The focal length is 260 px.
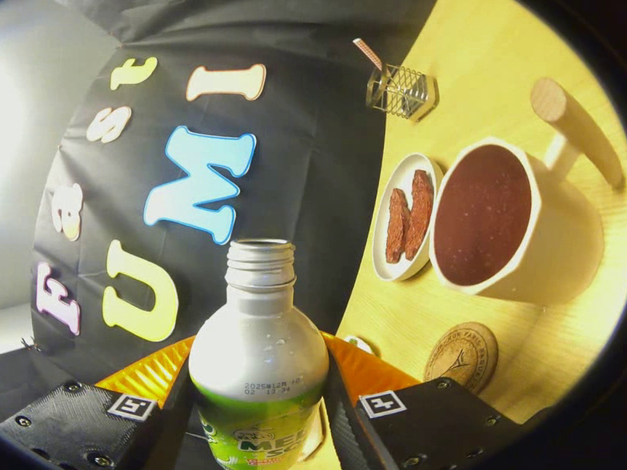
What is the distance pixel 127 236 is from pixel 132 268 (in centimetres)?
11.4

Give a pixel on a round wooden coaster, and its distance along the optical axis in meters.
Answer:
(461, 356), 0.168 meters

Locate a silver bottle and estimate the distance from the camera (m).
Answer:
[259, 349], 0.090 m

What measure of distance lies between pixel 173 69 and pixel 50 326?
137.0 cm

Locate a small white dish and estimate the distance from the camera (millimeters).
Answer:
[386, 215], 413 millimeters

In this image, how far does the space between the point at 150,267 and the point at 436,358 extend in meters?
0.732

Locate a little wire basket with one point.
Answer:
(402, 92)

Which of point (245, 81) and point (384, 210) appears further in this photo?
point (245, 81)

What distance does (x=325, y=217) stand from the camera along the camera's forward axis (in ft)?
2.158

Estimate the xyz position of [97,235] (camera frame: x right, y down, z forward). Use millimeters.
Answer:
(-709, 3, 655)

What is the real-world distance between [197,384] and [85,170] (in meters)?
1.042

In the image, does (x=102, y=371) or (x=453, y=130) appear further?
(x=102, y=371)

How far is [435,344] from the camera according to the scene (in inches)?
8.58

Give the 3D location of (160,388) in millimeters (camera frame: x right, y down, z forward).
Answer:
(-56, 71, 73)

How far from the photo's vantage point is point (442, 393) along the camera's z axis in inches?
2.72

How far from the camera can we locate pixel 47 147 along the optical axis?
2.183 feet

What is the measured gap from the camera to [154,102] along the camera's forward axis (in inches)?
27.07

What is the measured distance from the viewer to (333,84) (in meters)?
0.683

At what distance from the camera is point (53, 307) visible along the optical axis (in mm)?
637

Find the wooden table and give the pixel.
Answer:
[485, 54]

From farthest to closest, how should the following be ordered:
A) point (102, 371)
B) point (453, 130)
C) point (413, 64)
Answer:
point (102, 371), point (413, 64), point (453, 130)

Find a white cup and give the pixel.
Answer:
(520,219)

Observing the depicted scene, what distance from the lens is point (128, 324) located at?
2.073 feet
